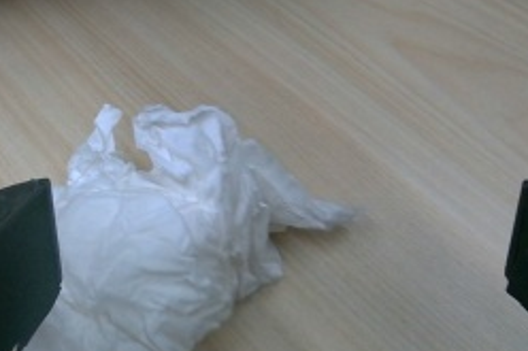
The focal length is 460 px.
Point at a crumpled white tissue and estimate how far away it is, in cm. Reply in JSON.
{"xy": [162, 247], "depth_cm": 13.2}
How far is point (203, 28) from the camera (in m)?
0.213
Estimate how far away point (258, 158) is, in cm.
15.0
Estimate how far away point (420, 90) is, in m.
0.192
